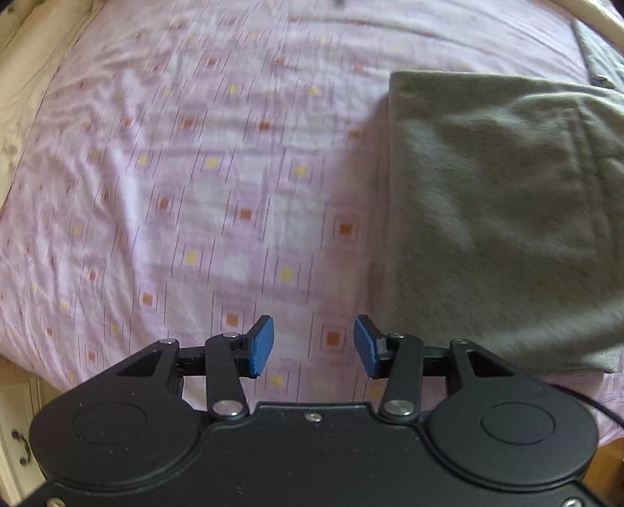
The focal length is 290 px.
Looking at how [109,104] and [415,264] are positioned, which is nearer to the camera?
[415,264]

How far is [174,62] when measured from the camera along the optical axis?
26.2 centimetres

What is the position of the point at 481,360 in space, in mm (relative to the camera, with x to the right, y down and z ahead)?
(54, 33, 81)

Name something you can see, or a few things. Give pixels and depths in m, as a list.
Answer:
- pink patterned bedsheet [194,194]: 0.236 m
- grey pants [488,217]: 0.163 m

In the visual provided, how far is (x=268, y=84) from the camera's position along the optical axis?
0.250 m

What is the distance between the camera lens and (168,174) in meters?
0.240

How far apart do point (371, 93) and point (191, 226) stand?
0.205 m

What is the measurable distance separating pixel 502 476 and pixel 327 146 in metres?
0.247

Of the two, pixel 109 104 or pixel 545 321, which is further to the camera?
pixel 109 104

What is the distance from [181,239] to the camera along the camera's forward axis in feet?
0.759

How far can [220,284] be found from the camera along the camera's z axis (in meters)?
0.226

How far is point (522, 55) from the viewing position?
0.830ft

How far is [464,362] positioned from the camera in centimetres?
7.8

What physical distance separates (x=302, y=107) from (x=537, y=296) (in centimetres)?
24.3

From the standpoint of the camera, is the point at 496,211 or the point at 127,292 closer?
the point at 496,211

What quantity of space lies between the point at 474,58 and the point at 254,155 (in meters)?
0.287

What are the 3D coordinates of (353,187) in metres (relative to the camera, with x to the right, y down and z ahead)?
(0.030, -0.059, 0.232)

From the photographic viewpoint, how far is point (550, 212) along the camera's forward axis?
0.483 ft
